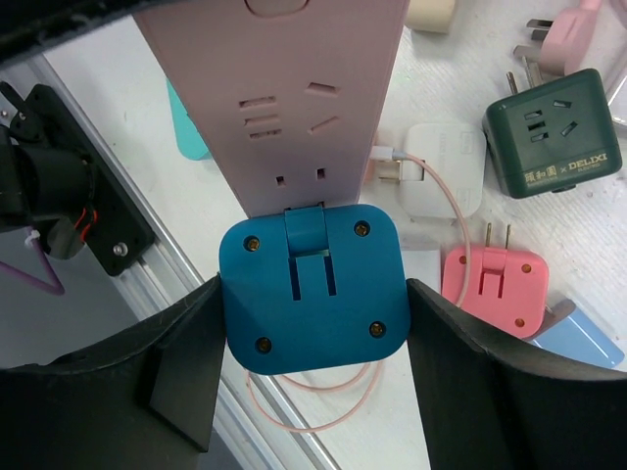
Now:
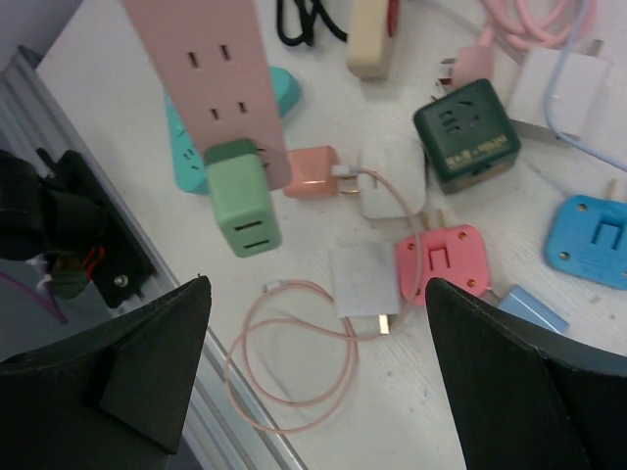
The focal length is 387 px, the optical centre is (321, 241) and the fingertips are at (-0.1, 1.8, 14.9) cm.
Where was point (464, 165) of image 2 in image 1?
[546, 183]
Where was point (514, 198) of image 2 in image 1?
[585, 207]
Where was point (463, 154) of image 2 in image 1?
[548, 170]
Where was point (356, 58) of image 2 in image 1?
[419, 11]
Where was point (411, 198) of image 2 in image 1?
[465, 198]
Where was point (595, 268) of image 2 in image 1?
out of view
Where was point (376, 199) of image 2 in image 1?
[421, 192]
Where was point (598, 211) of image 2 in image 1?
out of view
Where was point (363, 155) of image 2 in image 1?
[411, 136]
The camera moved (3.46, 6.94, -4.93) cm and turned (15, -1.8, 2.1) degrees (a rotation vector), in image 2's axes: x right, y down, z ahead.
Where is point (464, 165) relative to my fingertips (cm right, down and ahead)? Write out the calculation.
Match in image 1: (546, 183)
Lens distortion: small
Without the rotation = (546, 183) rotated by (-15, 1.8, -2.1) degrees = (560, 276)
Shift in y = 276 - 165 = 111 px
Pixels from centre = 276 - 241 = 35 px
Depth = (focal length × move down - pixels from centre × move ahead) / shift = (387 × 6.94 - 35 × (-4.93)) / 111 = (2685.78 - (-172.55)) / 111 = 2858.33 / 111 = 25.8 cm
Right of the camera = (x - centre x) × depth / focal length = (464 - 321) × 25.8 / 387 = 9.5 cm
Down from the camera = (y - centre y) × depth / focal length = (165 - 241) × 25.8 / 387 = -5.1 cm
Offset = (right, down, depth) - fingertips = (9.5, -5.1, 25.8) - (-0.1, 1.8, 14.9) = (9.6, -6.9, 10.9) cm
Between the fingers? no
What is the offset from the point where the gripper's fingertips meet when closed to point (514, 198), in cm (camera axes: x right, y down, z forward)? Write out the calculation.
Match in image 1: (585, 207)
Lens distortion: small
Without the rotation = (585, 207) rotated by (-15, 1.8, -2.1) degrees = (606, 299)
Shift in y = 299 - 198 = 101 px
Pixels from centre = 299 - 241 = 58 px
Depth = (focal length × move down - pixels from centre × move ahead) / shift = (387 × 6.94 - 58 × (-4.93)) / 101 = (2685.78 - (-285.94)) / 101 = 2971.72 / 101 = 29.4 cm
Right of the camera ≈ 14.8 cm
Down from the camera ≈ -3.3 cm
Offset = (right, down, depth) - fingertips = (14.8, -3.3, 29.4) - (-0.1, 1.8, 14.9) = (14.9, -5.1, 14.5) cm
Between the fingers? no
